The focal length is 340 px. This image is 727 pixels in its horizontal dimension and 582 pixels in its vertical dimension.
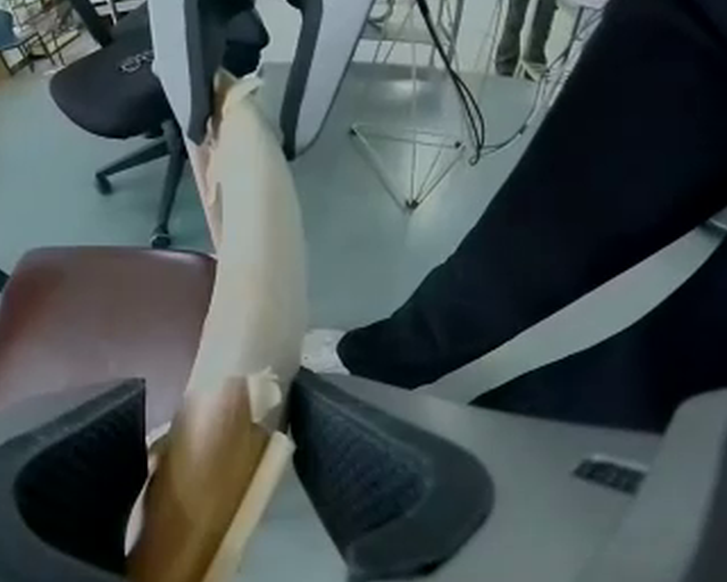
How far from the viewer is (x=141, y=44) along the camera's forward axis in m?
0.674

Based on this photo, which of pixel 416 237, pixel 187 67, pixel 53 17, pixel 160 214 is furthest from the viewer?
pixel 53 17

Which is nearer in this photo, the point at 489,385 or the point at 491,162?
the point at 489,385

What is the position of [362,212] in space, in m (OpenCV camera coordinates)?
(0.003, -0.233, 1.049)

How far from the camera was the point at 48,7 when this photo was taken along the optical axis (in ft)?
5.940

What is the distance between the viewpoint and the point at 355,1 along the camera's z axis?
0.126 meters

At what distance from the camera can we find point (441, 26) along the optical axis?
5.111ft

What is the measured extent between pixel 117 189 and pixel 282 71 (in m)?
1.032

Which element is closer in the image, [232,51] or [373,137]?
[232,51]

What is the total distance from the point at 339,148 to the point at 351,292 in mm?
576

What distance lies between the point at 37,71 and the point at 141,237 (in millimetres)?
2902

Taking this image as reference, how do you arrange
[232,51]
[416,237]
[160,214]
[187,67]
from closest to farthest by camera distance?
[187,67] < [232,51] < [160,214] < [416,237]

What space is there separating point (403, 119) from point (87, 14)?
4.008ft

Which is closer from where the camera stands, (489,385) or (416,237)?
(489,385)

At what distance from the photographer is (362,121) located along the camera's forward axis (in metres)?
1.285

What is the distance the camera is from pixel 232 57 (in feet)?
2.251

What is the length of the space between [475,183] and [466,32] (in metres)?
1.248

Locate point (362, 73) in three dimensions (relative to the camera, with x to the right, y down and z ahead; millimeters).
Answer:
(63, -1024, 1497)

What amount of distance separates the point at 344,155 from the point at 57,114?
61.99 inches

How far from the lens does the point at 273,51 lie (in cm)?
146.8

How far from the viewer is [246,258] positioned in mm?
95

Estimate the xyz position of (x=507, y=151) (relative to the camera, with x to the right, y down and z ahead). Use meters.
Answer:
(0.581, -0.501, 1.314)

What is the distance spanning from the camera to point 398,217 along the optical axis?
106.3cm
